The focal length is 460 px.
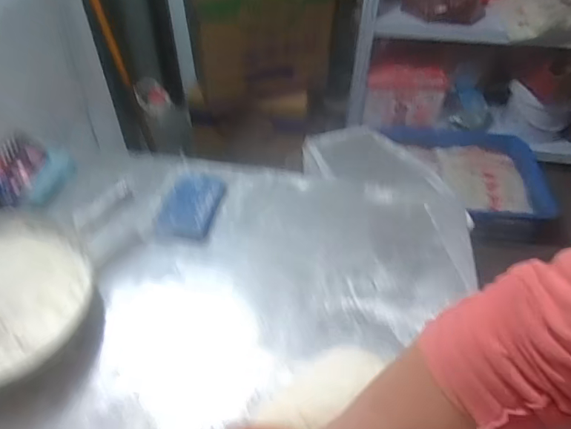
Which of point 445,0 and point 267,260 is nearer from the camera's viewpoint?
point 267,260

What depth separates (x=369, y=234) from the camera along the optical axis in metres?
0.764

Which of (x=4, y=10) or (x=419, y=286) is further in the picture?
(x=4, y=10)

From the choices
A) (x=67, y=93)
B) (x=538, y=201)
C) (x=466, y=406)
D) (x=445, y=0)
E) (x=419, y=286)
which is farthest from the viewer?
(x=538, y=201)

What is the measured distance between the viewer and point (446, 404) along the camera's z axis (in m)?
0.368

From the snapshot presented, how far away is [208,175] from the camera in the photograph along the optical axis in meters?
0.805

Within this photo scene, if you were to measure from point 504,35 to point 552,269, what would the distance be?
1358 mm

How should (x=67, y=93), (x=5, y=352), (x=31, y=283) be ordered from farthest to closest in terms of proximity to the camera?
(x=67, y=93) > (x=31, y=283) > (x=5, y=352)

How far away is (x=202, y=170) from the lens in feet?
2.673

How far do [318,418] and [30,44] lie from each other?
0.898 m

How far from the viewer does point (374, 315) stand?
676 millimetres

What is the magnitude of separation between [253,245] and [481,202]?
122.8 centimetres

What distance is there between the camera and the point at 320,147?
39.40 inches

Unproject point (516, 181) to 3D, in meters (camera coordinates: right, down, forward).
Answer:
(0.825, -0.125, 1.765)

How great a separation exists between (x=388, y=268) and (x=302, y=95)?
0.958m

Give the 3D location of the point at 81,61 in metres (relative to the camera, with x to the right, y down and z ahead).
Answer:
(-0.439, -0.329, 0.935)

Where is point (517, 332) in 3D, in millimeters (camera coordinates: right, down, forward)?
(151, 76, 331)

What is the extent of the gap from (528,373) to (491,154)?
159.5 centimetres

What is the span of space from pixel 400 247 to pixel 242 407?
337 mm

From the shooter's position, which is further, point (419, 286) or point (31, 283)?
point (419, 286)

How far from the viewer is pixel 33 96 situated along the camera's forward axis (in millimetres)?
1006

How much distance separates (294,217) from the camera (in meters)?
0.764

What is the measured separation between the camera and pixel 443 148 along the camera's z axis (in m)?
1.739
